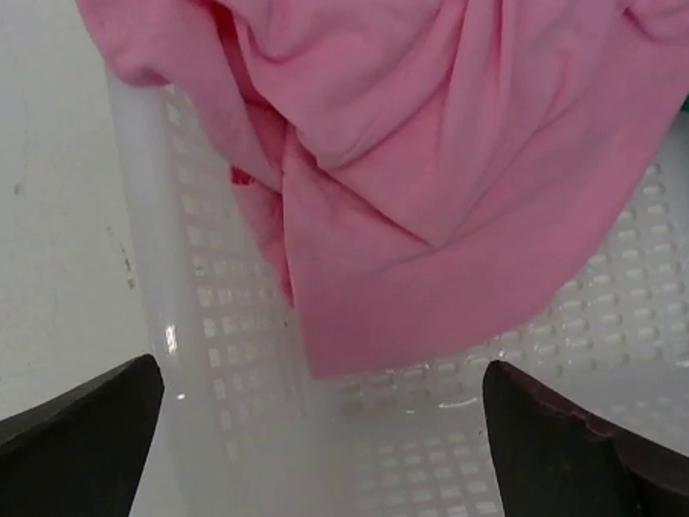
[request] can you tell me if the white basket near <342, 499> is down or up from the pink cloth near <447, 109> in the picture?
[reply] down
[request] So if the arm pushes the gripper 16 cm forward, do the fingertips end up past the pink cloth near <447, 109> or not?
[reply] yes
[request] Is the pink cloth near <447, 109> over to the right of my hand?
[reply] yes
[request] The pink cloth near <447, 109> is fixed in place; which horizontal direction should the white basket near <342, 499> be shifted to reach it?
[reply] right
